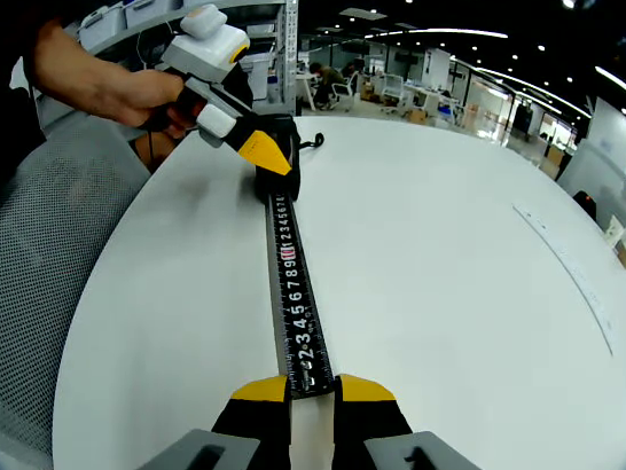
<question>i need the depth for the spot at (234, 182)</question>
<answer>11.2 inches.</answer>
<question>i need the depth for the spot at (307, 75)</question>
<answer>112.5 inches.</answer>
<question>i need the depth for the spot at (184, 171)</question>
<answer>12.5 inches.</answer>
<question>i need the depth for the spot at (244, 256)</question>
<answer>7.5 inches.</answer>
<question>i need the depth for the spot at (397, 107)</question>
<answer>147.4 inches.</answer>
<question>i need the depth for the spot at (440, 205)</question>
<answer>10.7 inches.</answer>
